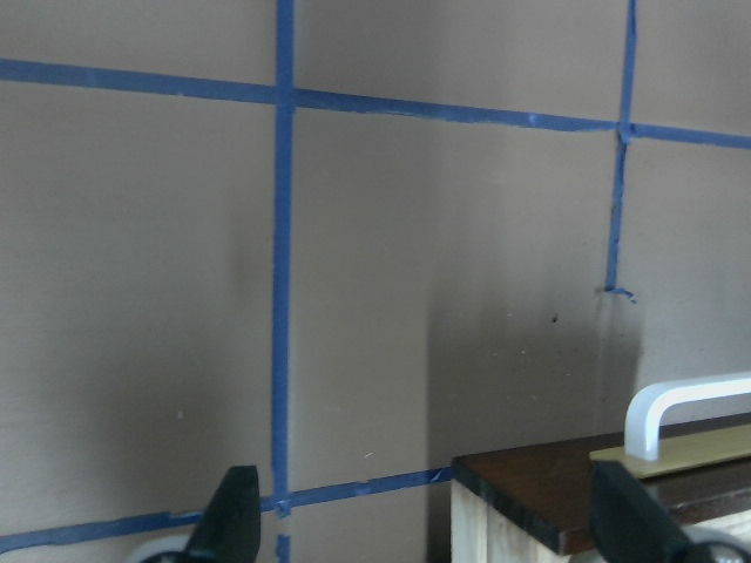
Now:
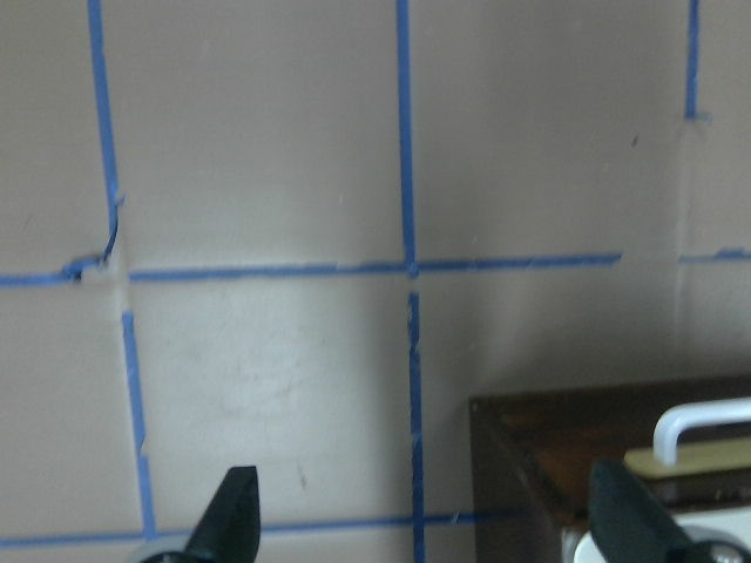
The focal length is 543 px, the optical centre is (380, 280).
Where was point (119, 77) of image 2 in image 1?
out of view
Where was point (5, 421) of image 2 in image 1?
out of view
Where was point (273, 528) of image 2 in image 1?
out of view
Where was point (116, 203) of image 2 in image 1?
out of view
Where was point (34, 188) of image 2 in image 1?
out of view
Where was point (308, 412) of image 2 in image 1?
out of view
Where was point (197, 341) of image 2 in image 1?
out of view
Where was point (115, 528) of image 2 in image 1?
out of view
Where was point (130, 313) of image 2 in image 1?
out of view
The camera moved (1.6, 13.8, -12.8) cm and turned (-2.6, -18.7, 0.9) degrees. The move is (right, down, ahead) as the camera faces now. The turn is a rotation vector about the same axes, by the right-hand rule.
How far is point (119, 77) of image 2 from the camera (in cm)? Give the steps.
In image 1: out of view, so can't triangulate
Depth by eye ≈ 42.5 cm
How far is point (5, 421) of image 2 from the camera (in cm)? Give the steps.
In image 1: out of view, so can't triangulate
Depth by eye ≈ 45.6 cm
